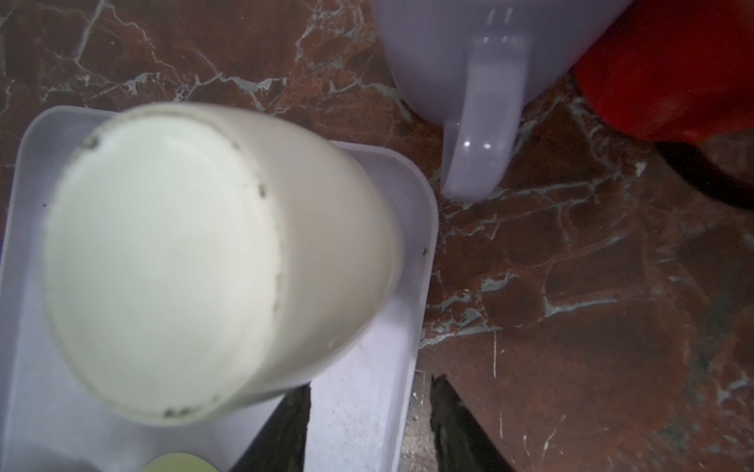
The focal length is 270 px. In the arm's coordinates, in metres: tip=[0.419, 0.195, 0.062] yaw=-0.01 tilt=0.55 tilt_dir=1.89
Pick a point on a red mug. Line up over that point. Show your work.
Red mug: pixel (673, 61)
Going straight down, the gripper lands at: (381, 344)
Offset right in the image ≈ 0.101 m
Offset up in the image ≈ 0.102 m
Image right, in the arm's axes = (cos(yaw), sin(yaw)) = (cos(-0.01), sin(-0.01)) = (1.000, -0.010)
Image up, in the arm's axes = (-sin(yaw), cos(yaw)) = (0.010, 1.000)
Move = offset right * image right + offset up * image up = 0.101 * (1.000, -0.010) + 0.102 * (0.010, 1.000) = (0.102, 0.101) m
Goal = tip + move = (0.419, 0.195) + (0.102, 0.101) = (0.521, 0.296) m
Length of the move = sqrt(0.102^2 + 0.101^2) = 0.144 m
Lined up before the move (within 0.02 m)? 0.144 >= 0.02, so no
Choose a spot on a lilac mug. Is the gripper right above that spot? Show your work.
Lilac mug: pixel (490, 61)
Going straight down, the gripper lands at: (381, 344)
Offset right in the image ≈ 0.039 m
Offset up in the image ≈ 0.090 m
Image right, in the arm's axes = (cos(yaw), sin(yaw)) = (cos(-0.01), sin(-0.01)) = (1.000, -0.010)
Image up, in the arm's axes = (-sin(yaw), cos(yaw)) = (0.010, 1.000)
Move = offset right * image right + offset up * image up = 0.039 * (1.000, -0.010) + 0.090 * (0.010, 1.000) = (0.040, 0.090) m
Goal = tip + move = (0.419, 0.195) + (0.040, 0.090) = (0.459, 0.285) m
Length of the move = sqrt(0.040^2 + 0.090^2) = 0.098 m
Lined up (within 0.02 m)? 0.098 >= 0.02, so no
